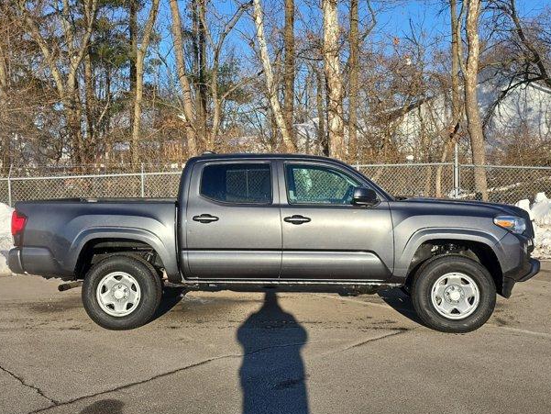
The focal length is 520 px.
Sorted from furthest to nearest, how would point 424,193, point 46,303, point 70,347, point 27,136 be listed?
point 27,136
point 424,193
point 46,303
point 70,347

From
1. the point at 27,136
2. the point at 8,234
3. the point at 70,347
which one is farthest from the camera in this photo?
the point at 27,136

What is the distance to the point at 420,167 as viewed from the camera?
14019mm

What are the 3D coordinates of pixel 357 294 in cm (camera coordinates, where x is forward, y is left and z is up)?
(640, -100, -107)

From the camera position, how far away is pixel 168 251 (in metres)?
5.54

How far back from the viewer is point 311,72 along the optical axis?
19.5 m

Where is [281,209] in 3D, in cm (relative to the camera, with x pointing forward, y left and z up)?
(557, -7, -3)

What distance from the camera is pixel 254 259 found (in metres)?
5.56

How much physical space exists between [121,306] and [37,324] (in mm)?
1100

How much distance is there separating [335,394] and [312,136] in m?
18.6

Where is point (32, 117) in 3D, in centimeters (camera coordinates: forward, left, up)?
(1743, 817, 302)

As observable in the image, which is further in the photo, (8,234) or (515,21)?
(515,21)

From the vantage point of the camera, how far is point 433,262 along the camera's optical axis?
5.58m

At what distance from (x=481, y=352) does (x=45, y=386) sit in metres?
3.91

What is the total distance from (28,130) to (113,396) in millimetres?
15410

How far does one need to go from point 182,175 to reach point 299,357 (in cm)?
236

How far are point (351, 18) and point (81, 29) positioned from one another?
1257cm

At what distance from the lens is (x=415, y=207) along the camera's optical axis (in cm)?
558

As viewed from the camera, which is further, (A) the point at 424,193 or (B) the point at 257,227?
(A) the point at 424,193

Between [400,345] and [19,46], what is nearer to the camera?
[400,345]

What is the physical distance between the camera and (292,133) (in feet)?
60.9

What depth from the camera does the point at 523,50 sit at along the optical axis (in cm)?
2083

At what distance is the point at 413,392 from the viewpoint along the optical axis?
4095 mm
